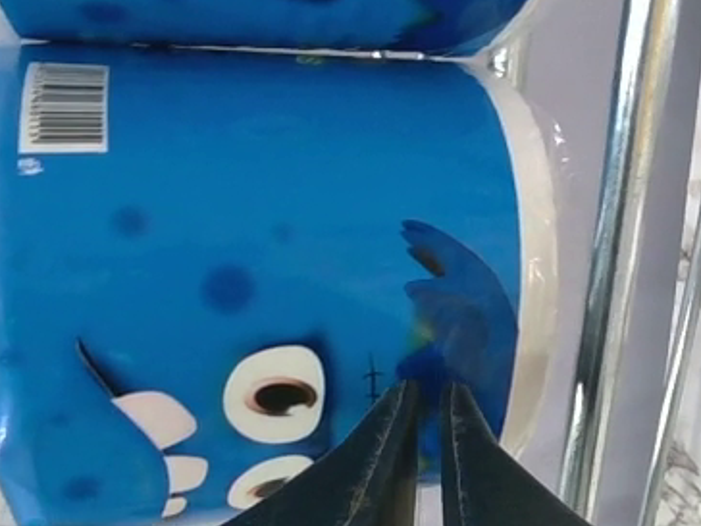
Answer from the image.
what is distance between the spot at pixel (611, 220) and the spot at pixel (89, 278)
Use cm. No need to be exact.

About 9 centimetres, straight-line.

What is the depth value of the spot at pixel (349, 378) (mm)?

It's 144 millimetres away.

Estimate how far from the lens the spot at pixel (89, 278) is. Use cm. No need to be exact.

I'd estimate 13 centimetres.

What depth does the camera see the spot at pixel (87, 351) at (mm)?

Maybe 132 millimetres.

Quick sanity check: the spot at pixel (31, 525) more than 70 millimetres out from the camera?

Yes.

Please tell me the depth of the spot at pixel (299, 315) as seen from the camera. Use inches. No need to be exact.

6 inches, roughly.

